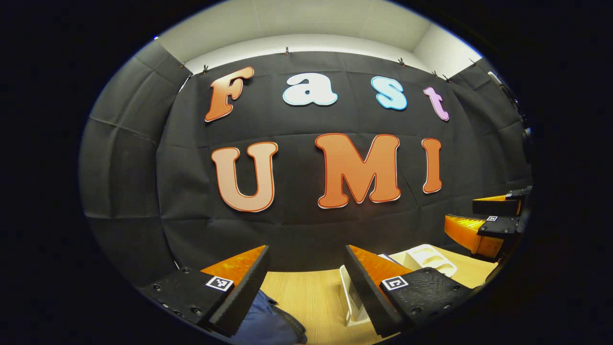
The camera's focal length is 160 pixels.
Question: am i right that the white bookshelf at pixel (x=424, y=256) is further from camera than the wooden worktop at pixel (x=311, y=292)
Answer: No

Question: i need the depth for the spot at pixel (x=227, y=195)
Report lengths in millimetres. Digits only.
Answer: 576

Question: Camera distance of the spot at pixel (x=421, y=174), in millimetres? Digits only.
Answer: 562

